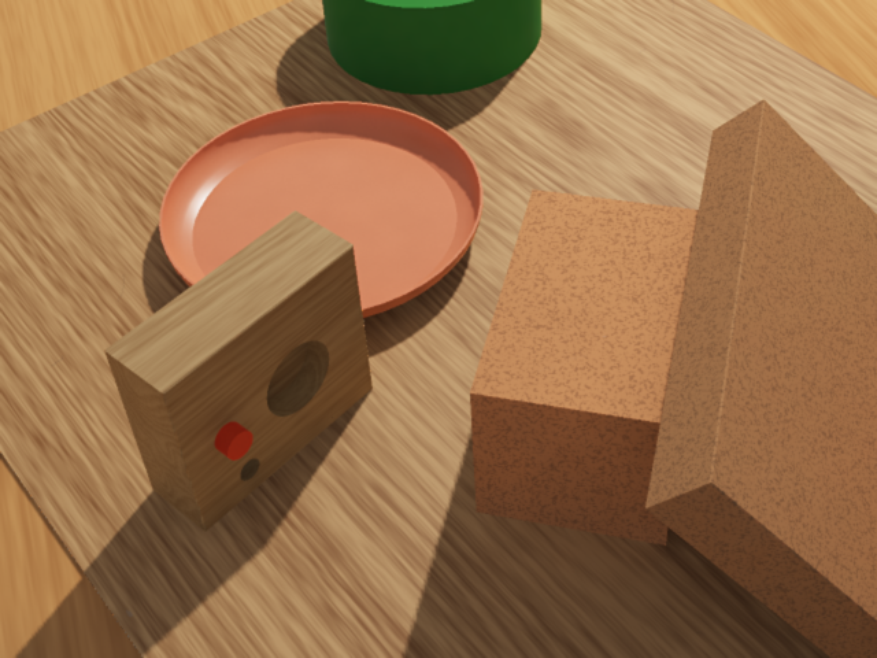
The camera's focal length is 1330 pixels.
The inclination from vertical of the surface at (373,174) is 90°.
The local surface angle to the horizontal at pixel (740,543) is 90°.
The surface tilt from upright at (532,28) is 0°.
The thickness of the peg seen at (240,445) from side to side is 1.1 cm.
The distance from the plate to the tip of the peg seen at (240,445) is 0.7 cm.
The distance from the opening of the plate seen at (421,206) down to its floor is 1.2 cm.
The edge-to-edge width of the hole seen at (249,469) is 0.9 cm.
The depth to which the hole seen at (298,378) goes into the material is 1.1 cm.
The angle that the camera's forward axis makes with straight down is 44°.
